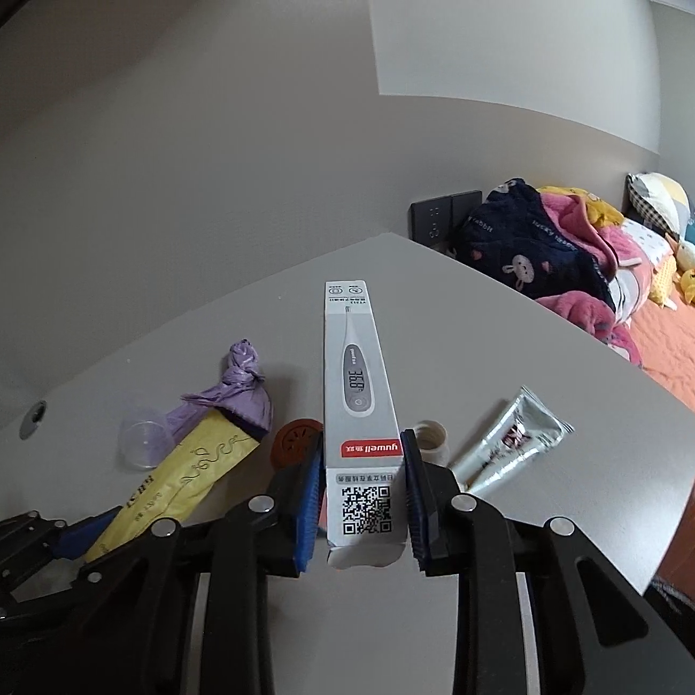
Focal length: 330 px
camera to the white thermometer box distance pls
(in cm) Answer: 10.5
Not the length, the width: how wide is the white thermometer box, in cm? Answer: 2.6
